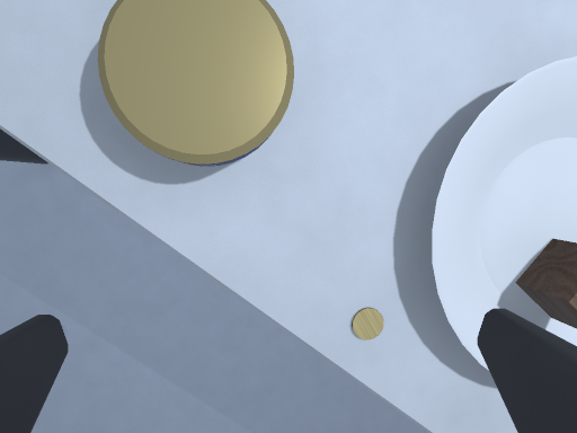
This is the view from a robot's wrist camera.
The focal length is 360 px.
<question>distance from camera to the spot at (221, 120)? No need to be exact.</question>
<answer>158 millimetres</answer>
<question>distance from camera to the plate at (507, 202)? No need to be exact.</question>
<answer>217 millimetres</answer>
<question>distance from camera to the spot at (251, 192)? No need to be exact.</question>
<answer>198 millimetres</answer>
